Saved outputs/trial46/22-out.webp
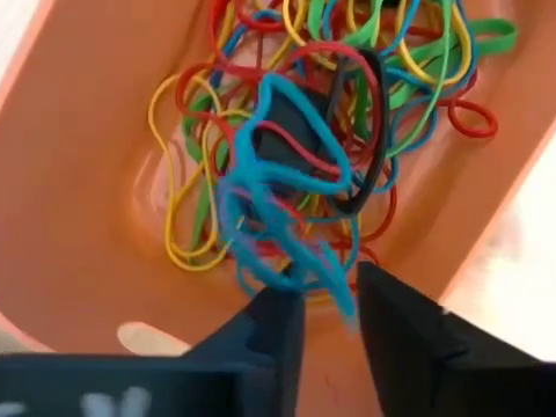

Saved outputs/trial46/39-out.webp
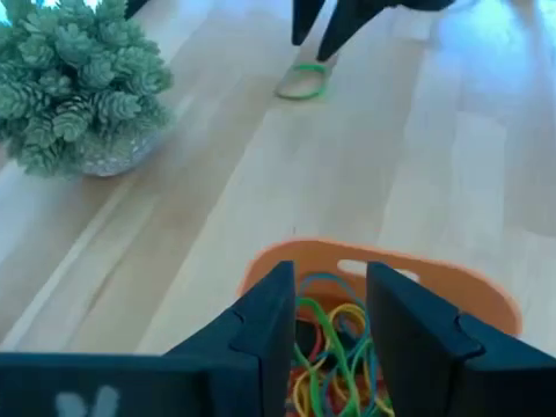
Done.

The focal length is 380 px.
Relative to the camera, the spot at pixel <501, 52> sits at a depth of 435 mm.
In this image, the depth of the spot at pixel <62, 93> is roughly 251 mm.
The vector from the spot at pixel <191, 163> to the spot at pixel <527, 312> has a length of 298 mm.
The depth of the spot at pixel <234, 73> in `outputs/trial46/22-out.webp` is 147 mm.
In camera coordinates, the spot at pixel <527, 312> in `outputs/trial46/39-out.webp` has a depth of 262 mm.
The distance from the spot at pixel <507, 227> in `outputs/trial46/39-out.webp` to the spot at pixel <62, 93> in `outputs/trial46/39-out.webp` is 347 mm.
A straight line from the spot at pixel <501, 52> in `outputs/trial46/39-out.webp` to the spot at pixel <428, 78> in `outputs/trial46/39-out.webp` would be 106 mm long.
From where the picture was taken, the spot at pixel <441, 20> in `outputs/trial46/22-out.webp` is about 152 mm away.
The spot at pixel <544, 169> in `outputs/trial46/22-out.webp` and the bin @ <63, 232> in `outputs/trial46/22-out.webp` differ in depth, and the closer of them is the bin @ <63, 232> in `outputs/trial46/22-out.webp`.
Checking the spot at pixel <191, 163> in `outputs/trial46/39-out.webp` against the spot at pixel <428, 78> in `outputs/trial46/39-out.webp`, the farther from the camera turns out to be the spot at pixel <428, 78> in `outputs/trial46/39-out.webp`.
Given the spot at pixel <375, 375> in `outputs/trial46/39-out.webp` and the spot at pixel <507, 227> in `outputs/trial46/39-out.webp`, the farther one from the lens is the spot at pixel <507, 227> in `outputs/trial46/39-out.webp`.
